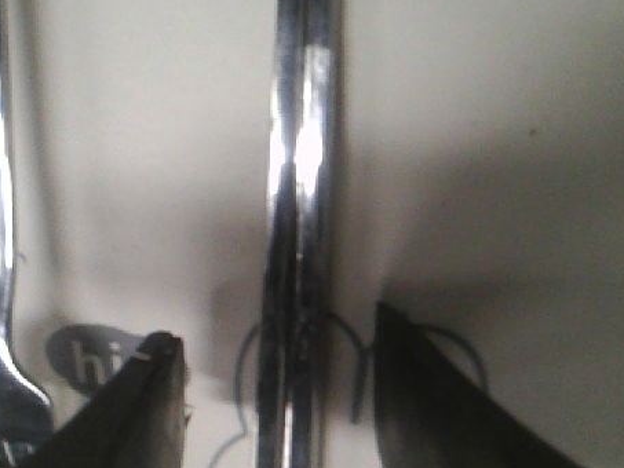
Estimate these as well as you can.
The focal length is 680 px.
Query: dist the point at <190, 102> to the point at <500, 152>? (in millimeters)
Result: 55 millimeters
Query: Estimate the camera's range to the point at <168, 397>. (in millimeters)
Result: 101 millimeters
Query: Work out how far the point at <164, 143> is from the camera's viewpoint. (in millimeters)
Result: 125 millimeters
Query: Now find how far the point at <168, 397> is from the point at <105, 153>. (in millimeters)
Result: 51 millimeters
